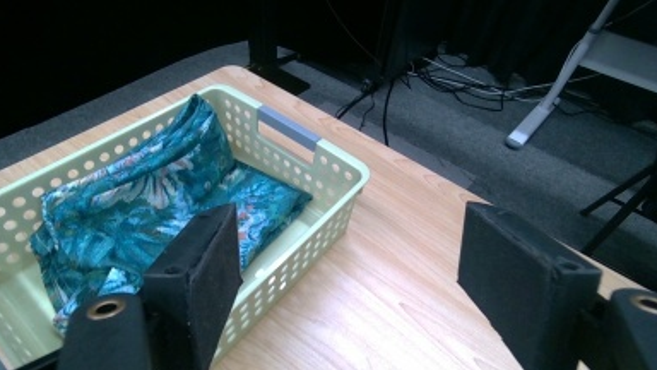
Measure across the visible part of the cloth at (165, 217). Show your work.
Real size ≈ 22.3 cm
Opposite edges: (49, 294), (246, 164)
Size in the image = sqrt((246 - 49)^2 + (294 - 164)^2) = 236 px
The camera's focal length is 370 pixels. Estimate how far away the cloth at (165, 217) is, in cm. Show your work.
Depth = focal length * real size / size in the image = 370 * 22.3 / 236 = 35.0 cm
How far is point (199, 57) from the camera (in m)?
1.82
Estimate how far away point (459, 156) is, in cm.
148.6
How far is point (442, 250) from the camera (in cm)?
38.7
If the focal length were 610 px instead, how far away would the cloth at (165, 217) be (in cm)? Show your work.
Depth = focal length * real size / size in the image = 610 * 22.3 / 236 = 57.6 cm
